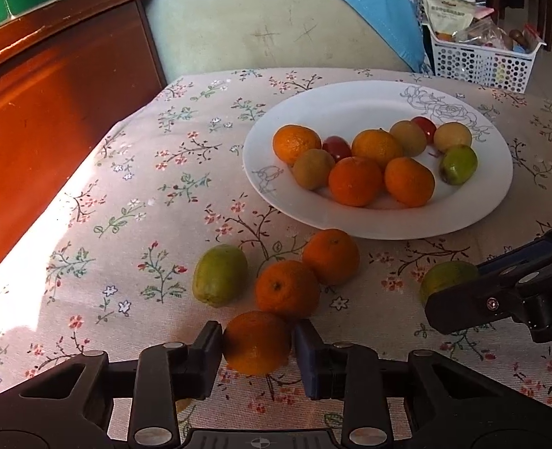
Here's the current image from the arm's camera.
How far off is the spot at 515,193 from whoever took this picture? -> It's 22.1 cm away.
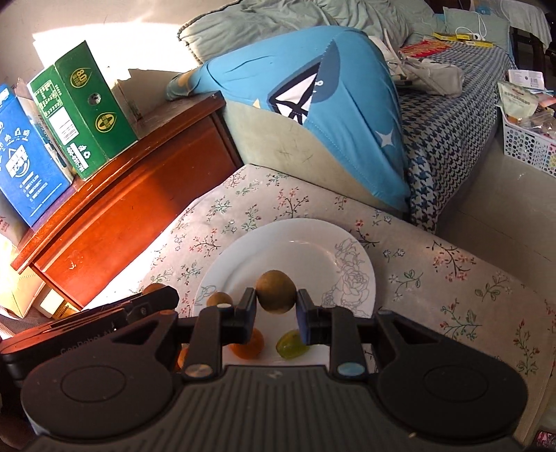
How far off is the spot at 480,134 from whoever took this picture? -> It's 50.0 cm away.
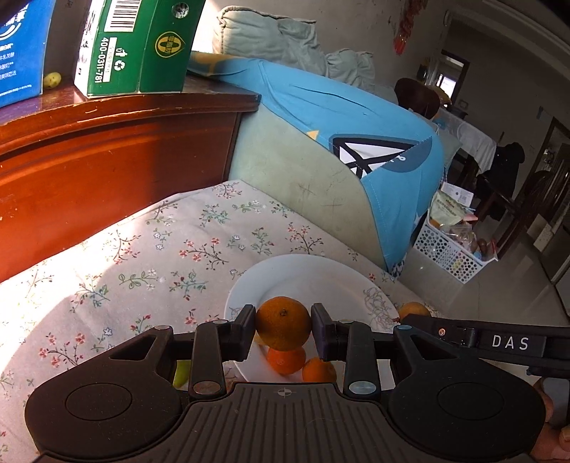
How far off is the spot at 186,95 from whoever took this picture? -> It's 26.7 cm away.
